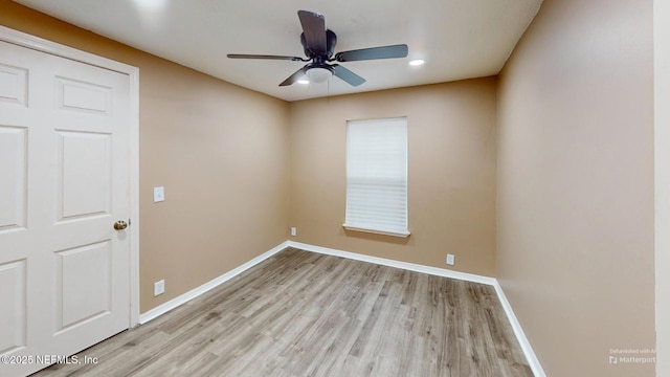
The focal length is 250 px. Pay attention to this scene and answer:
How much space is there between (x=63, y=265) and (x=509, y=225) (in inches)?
144

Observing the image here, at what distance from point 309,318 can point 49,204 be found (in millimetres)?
2132

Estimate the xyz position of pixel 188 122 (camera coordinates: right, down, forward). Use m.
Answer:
(-1.50, -0.68, 2.62)

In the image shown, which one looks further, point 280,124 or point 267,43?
point 280,124

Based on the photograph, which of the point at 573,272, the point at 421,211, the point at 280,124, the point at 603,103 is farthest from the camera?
the point at 280,124

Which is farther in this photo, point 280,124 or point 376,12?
point 280,124

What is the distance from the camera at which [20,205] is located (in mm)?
1632

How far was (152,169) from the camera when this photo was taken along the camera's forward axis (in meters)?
2.31

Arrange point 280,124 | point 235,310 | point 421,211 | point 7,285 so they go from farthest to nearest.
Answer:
1. point 280,124
2. point 421,211
3. point 235,310
4. point 7,285

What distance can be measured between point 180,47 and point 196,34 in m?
0.33

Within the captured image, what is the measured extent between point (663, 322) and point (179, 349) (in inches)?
99.7

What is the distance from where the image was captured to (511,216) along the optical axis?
234cm

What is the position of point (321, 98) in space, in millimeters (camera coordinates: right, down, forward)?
(-200, -1370, 3895)

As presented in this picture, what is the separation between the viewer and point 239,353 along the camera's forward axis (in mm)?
1926

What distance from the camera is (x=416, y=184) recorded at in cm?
336

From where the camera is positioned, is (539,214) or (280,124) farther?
(280,124)

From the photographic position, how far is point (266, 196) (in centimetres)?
379

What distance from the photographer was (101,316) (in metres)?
2.01

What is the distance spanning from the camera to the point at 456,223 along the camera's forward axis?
3148mm

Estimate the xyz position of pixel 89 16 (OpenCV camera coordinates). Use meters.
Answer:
(-1.64, -1.15, 1.71)

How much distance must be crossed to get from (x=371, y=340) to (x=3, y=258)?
8.29ft

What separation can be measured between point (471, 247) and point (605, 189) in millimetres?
2256

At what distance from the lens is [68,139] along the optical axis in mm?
1814
